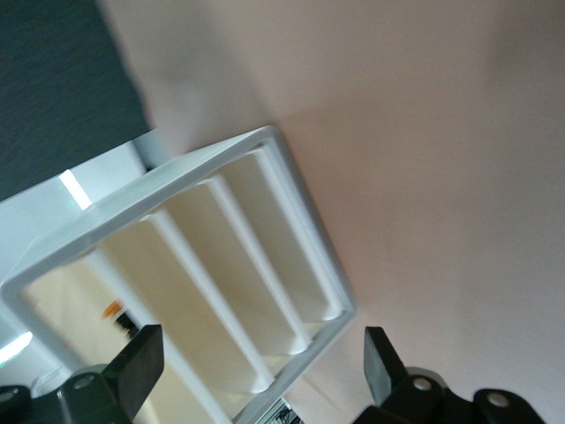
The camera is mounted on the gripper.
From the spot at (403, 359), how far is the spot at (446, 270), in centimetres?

Roughly 20.5 centimetres.

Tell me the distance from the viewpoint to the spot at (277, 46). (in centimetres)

Roughly 31.2 centimetres.

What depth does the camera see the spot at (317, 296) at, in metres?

Roughly 0.490 metres.

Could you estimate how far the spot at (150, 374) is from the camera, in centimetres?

Roughly 13.7 centimetres.

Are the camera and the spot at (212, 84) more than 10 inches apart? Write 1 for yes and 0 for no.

1

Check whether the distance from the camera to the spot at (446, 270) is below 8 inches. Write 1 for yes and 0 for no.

0

